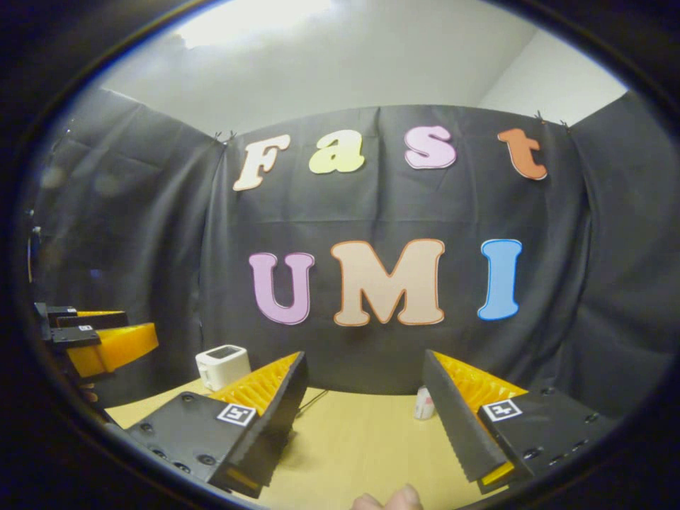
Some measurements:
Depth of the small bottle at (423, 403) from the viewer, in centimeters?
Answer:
Roughly 44.6 centimeters from the viewpoint.
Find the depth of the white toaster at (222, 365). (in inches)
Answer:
Its depth is about 23.7 inches.
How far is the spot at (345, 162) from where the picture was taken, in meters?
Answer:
I'd estimate 0.725 meters.
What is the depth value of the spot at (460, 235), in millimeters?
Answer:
Roughly 609 millimeters.
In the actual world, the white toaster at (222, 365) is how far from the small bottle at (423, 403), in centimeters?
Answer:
Straight line: 63.5 centimeters.
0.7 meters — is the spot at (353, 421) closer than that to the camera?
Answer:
yes
